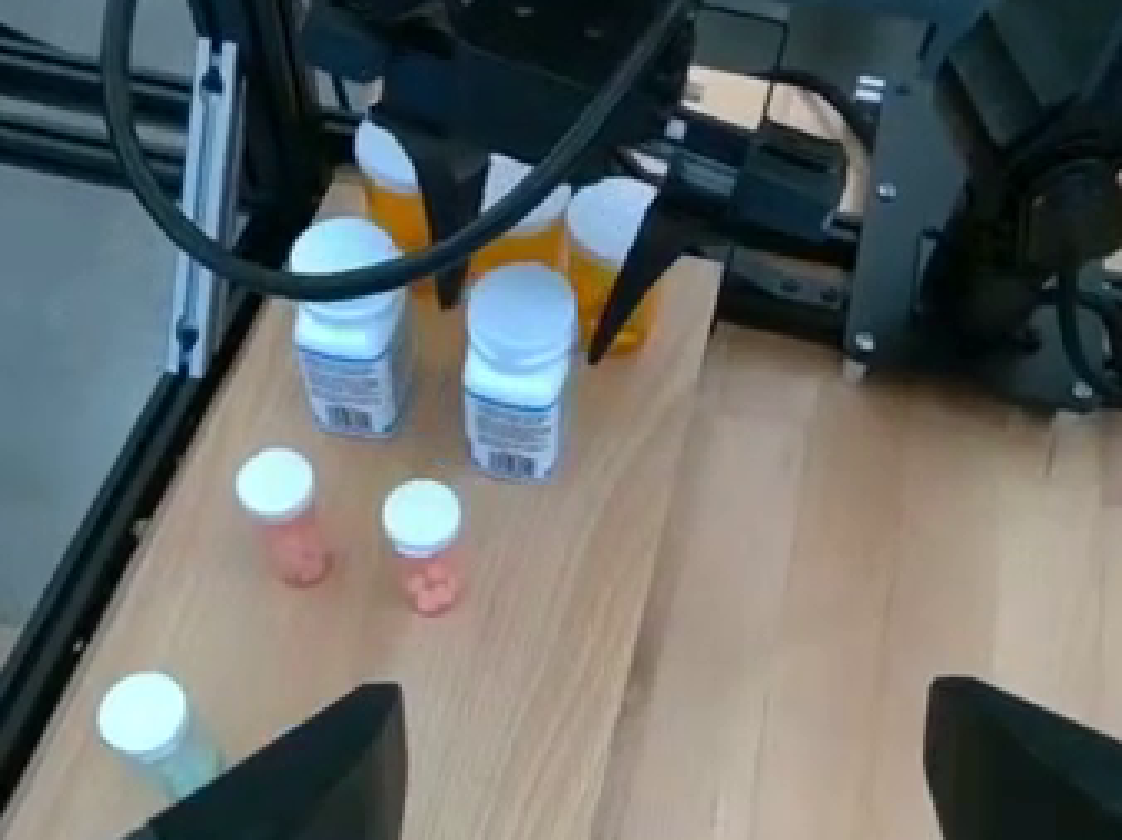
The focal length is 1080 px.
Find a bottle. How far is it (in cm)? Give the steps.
Position in the image: (522, 307)
Opposite edges: (467, 366), (566, 375)
Size in the image = sqrt((566 - 467)**2 + (375 - 366)**2) = 99 px
Physical size ~ 3.6 cm
Distance from the camera = focal length * physical size / size in the image = 1080 * 3.6 / 99 = 39.3 cm
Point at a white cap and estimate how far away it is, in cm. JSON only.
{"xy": [419, 516], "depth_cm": 36.6}
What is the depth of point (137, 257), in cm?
161.6
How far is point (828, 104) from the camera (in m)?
0.636
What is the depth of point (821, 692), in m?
0.457
